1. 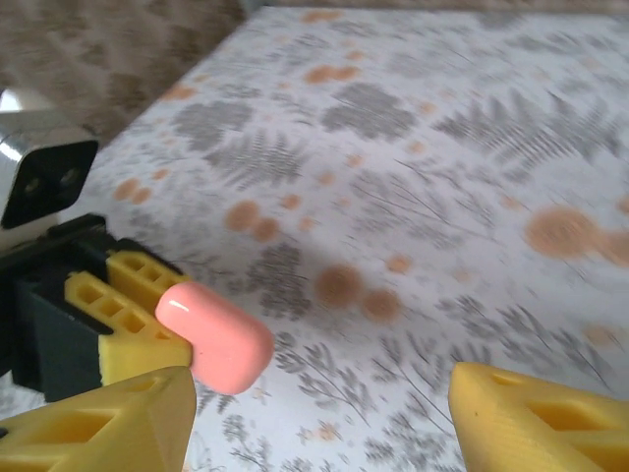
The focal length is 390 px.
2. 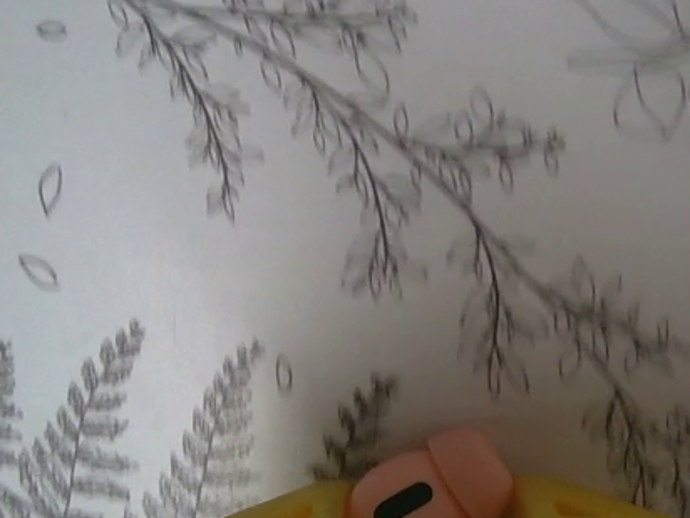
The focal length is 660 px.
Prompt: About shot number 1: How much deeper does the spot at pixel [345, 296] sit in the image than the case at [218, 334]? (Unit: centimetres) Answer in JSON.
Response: {"answer_cm": 13.9}

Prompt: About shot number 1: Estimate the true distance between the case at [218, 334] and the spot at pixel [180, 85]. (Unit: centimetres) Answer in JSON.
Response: {"answer_cm": 60.2}

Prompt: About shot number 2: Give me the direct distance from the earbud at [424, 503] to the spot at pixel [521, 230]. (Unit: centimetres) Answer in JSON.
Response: {"answer_cm": 3.8}

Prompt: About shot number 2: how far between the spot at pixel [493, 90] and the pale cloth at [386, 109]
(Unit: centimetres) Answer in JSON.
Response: {"answer_cm": 1.5}

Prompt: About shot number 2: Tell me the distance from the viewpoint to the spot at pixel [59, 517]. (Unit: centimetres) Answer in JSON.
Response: {"answer_cm": 10.6}

